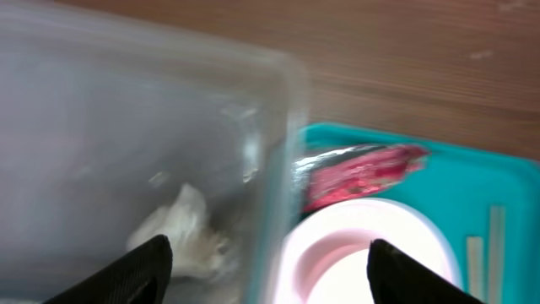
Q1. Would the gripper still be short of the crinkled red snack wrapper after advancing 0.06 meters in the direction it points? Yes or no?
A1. yes

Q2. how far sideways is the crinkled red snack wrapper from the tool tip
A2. 0.063 meters to the right

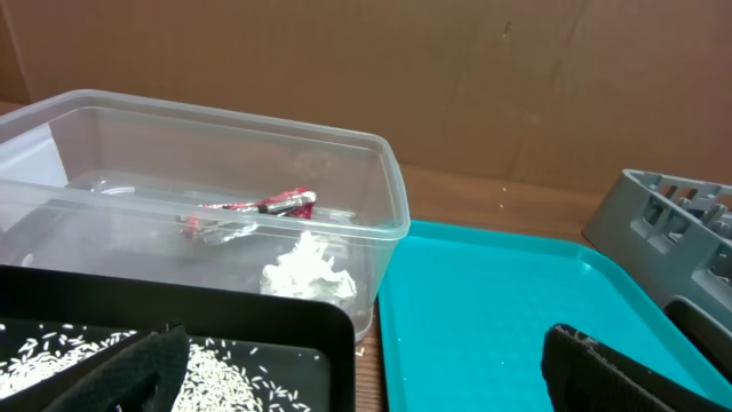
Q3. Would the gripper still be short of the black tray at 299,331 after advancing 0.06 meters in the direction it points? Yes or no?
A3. yes

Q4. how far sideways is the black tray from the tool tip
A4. 0.050 meters to the left

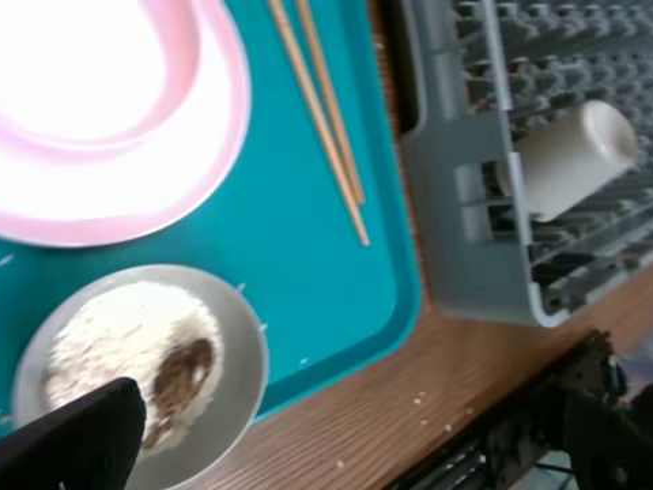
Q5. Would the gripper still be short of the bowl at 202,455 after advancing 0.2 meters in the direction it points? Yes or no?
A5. no

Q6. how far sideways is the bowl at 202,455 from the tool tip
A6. 0.087 meters to the left

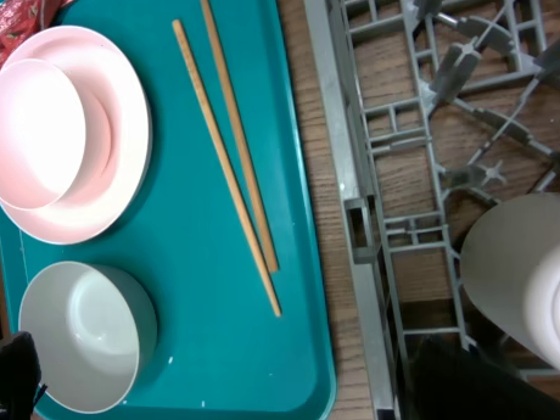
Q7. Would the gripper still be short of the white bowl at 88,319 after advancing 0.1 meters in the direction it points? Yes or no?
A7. yes

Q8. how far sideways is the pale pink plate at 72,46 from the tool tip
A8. 0.129 meters to the left

